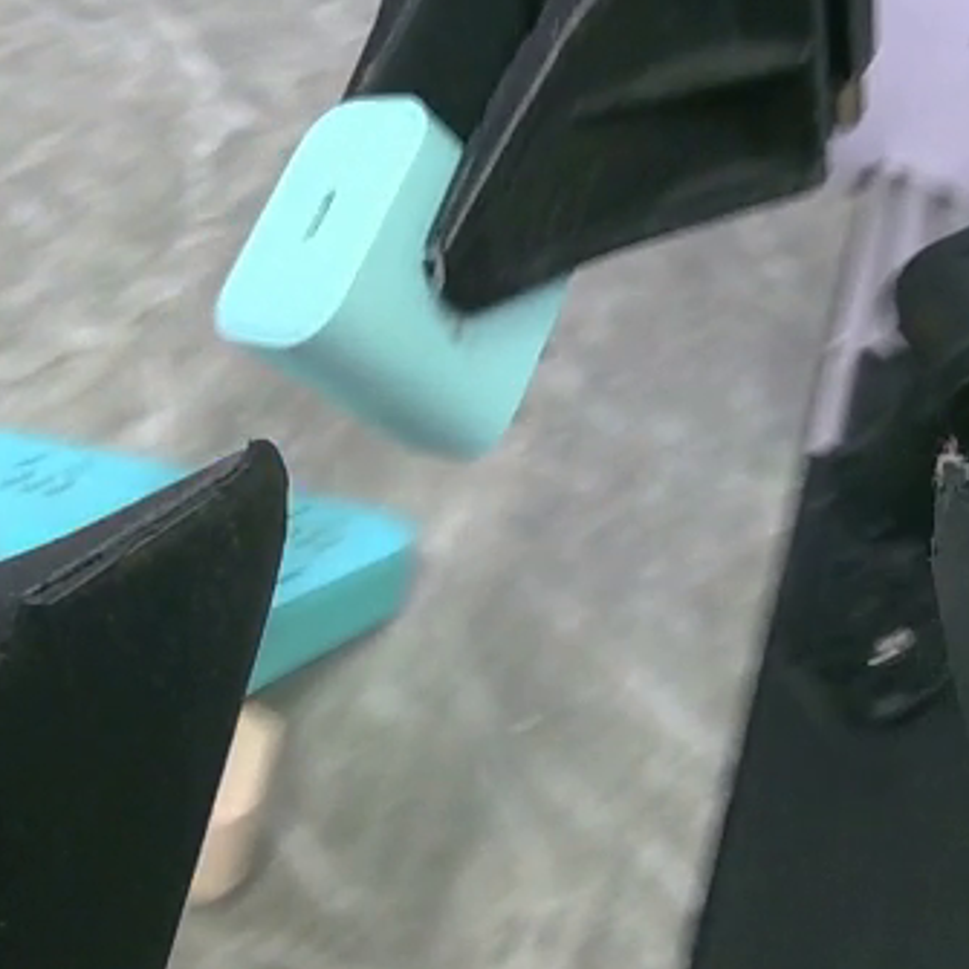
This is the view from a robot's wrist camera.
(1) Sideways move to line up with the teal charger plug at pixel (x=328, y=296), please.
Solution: 0.039 m to the left, approximately.
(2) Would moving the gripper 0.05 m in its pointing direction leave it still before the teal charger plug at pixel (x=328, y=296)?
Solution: nope
